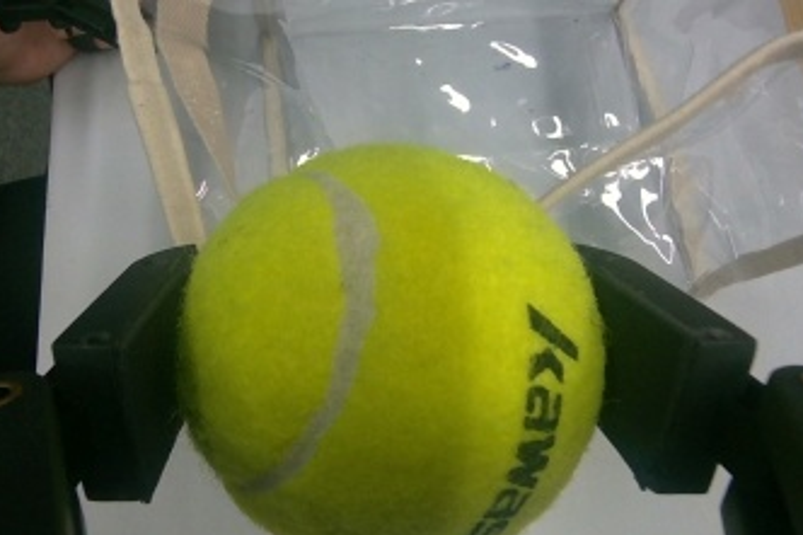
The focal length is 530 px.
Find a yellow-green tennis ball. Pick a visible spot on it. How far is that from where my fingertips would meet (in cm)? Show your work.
Where the fingertips would meet: at (381, 320), depth ≈ 11.2 cm
Yellow-green tennis ball: at (393, 349), depth ≈ 6.6 cm
Forward = object depth - fingertip depth = 6.6 - 11.2 = -4.6 cm
Right of the fingertips ≈ -0.2 cm
Down from the fingertips ≈ 0.1 cm
Straight-line distance = √(forward² + right² + down²) = √((-4.6)² + (-0.2)² + 0.1²) = 4.6 cm
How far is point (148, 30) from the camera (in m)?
0.16
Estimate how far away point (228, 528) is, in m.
0.28
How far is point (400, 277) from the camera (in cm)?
6.8
